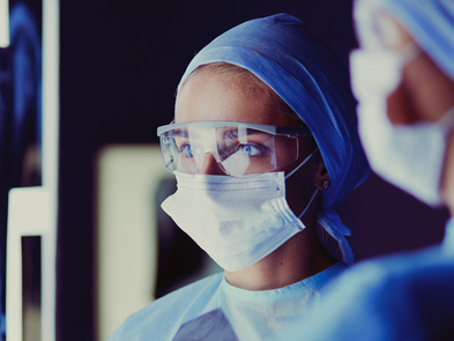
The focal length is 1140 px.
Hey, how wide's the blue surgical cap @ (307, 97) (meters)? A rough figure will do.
~0.2m
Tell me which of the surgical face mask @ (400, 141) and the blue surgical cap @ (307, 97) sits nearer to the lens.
The surgical face mask
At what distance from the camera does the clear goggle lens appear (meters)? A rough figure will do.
~1.3m
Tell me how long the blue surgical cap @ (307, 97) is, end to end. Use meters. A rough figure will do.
~0.3m
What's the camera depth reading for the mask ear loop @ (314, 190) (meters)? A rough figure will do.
~1.3m
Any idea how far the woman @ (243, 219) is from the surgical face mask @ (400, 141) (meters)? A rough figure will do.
~0.4m
